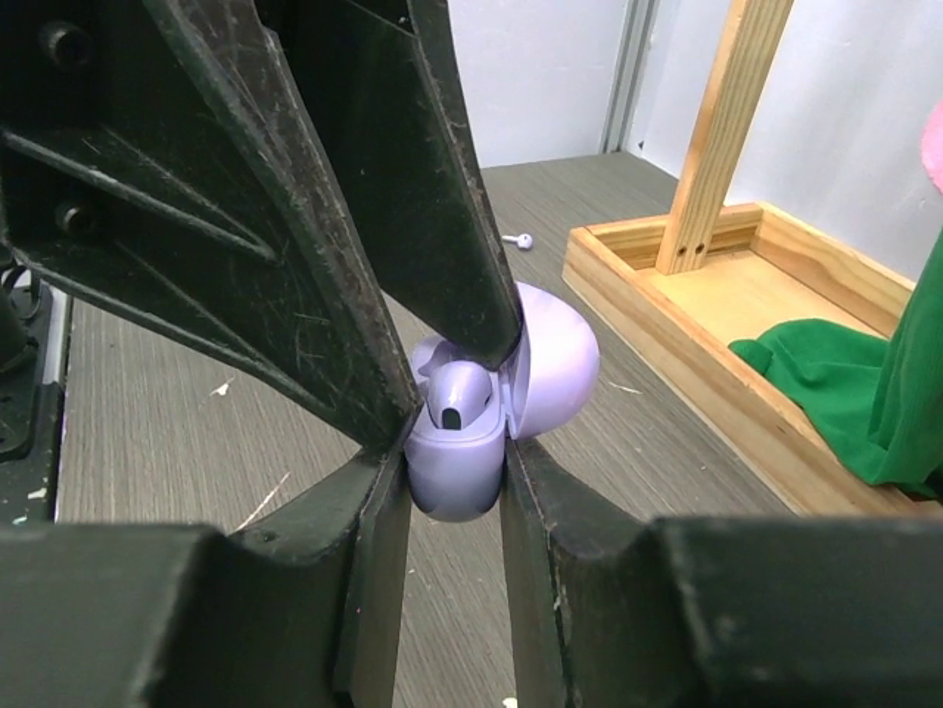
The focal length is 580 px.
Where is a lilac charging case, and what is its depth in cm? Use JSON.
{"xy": [541, 387], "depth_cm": 10.3}
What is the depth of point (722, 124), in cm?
46.8
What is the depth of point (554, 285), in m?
0.537
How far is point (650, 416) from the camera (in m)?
0.409
